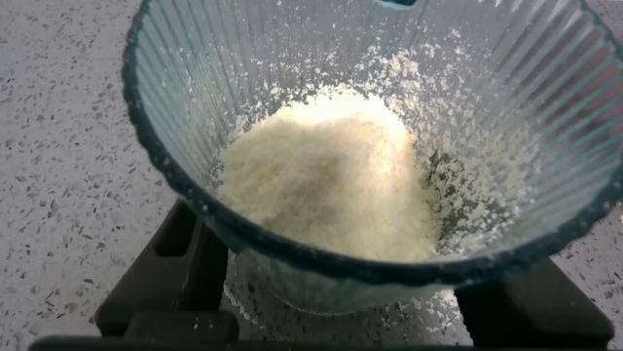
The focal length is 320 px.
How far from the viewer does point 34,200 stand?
0.151m

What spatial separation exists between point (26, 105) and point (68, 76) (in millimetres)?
28

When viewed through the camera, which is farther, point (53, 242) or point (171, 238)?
point (53, 242)

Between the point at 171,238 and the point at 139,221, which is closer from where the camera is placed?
the point at 171,238

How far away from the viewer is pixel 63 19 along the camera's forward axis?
21.6 centimetres

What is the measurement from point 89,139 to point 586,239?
0.258m

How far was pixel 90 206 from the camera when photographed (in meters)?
0.150

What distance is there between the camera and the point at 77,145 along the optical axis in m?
0.167

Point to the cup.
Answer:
(243, 58)

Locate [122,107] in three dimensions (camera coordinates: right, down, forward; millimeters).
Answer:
(-106, -39, 181)

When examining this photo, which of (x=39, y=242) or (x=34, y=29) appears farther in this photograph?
(x=34, y=29)

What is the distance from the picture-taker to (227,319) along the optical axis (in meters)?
0.062

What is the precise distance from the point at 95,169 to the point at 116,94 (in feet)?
0.171

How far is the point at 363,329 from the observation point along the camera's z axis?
128 millimetres

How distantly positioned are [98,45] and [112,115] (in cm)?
6.4

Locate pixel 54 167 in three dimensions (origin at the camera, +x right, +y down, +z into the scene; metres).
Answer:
(-0.129, -0.004, 0.160)

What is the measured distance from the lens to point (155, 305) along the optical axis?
6.6cm

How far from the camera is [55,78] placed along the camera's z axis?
190 millimetres
